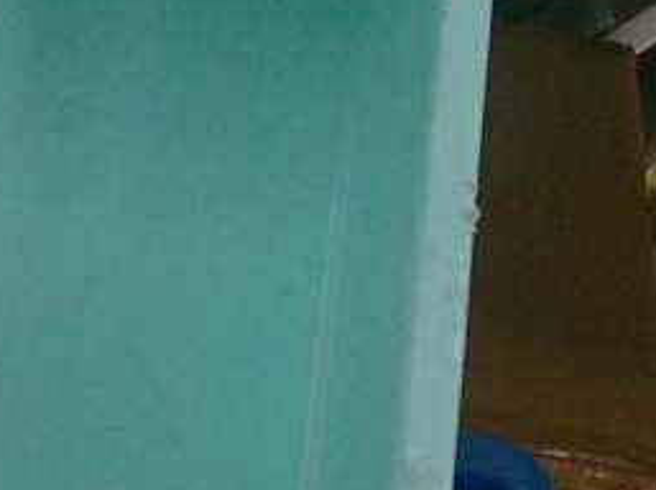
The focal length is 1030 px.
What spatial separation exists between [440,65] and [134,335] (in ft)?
0.339

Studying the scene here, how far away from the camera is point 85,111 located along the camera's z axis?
17.7 cm

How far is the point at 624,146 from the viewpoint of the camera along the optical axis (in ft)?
2.721

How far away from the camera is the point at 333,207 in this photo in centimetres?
17.7

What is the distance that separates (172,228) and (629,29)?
0.870 meters

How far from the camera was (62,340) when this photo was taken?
0.542 feet

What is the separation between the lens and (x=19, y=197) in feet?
0.565

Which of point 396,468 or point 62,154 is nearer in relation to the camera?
point 396,468

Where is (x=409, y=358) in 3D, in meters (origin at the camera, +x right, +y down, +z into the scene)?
(0.006, 0.008, 0.073)

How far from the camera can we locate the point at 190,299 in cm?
16.8

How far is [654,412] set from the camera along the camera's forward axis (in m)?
0.614

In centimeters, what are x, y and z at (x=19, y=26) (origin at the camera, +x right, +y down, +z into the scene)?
(-5.5, -3.9, 18.1)

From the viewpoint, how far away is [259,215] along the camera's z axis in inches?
6.80

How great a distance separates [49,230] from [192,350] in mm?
32

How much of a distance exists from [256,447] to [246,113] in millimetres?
58

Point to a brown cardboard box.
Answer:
(565, 243)
